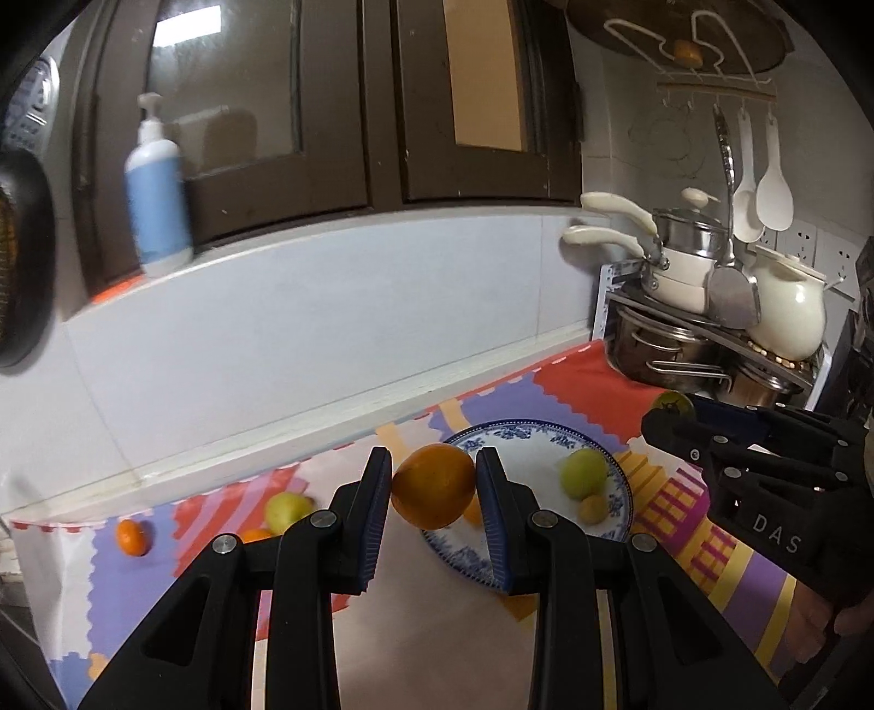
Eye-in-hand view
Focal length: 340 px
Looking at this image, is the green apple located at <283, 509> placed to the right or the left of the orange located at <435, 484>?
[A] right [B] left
[B]

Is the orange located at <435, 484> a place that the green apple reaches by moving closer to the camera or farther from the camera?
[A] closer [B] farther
[A]

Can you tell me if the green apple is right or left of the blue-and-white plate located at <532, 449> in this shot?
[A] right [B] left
[B]

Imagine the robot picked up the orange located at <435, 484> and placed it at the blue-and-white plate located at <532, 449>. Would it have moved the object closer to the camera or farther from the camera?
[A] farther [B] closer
[A]

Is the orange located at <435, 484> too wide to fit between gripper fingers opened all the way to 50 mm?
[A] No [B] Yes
[A]

